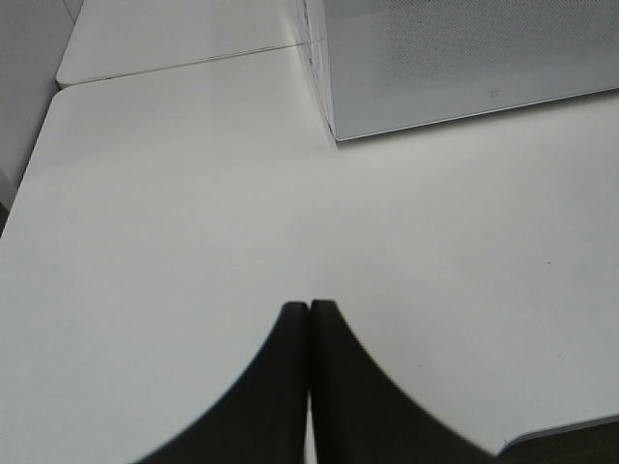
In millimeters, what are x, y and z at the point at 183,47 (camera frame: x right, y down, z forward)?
(-195, -257, 754)

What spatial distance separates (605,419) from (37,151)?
66.1 cm

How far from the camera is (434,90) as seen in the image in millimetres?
504

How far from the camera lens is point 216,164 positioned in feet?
1.84

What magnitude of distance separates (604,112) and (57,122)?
2.243ft

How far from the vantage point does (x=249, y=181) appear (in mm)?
535

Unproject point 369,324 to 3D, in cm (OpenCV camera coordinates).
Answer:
(5.2, 9.5, 40.1)

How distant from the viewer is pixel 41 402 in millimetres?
389

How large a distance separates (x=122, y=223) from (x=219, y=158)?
13.2cm

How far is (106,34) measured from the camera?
2.679 ft

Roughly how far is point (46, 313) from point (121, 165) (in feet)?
0.66

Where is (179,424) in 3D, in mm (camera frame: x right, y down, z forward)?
(-97, 162, 364)

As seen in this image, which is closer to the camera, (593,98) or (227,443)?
(227,443)

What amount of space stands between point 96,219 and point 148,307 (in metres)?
0.14

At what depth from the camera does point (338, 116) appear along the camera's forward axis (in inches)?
20.18

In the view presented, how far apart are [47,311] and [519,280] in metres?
0.43

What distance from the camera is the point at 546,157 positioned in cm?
50.5

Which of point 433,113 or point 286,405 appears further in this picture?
point 433,113

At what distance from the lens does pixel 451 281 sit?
41.9 centimetres

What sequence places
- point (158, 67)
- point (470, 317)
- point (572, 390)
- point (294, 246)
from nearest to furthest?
1. point (572, 390)
2. point (470, 317)
3. point (294, 246)
4. point (158, 67)

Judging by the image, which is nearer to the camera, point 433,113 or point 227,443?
point 227,443

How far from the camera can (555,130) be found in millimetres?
531

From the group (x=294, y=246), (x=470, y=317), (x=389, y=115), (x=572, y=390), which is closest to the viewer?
(x=572, y=390)
